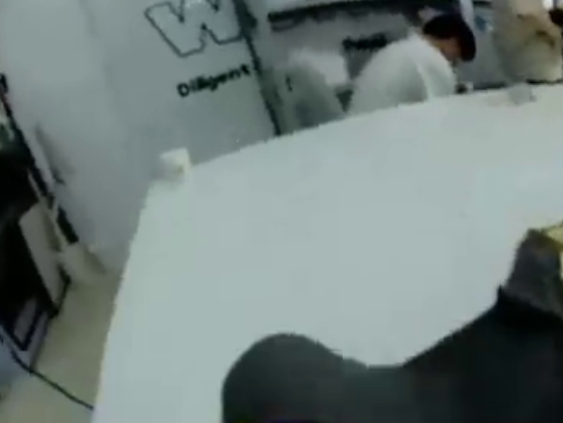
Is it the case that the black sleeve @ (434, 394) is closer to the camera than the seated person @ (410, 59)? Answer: Yes.
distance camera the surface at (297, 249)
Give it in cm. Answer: I'd estimate 44.5 cm.
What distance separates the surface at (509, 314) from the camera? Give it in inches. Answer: About 9.7 in.
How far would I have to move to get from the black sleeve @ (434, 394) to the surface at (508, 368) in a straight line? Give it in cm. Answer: Close to 6.5 cm.
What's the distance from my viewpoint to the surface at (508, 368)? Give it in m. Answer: I'd say 0.203 m.
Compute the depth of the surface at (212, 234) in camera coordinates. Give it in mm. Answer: Approximately 560 mm.
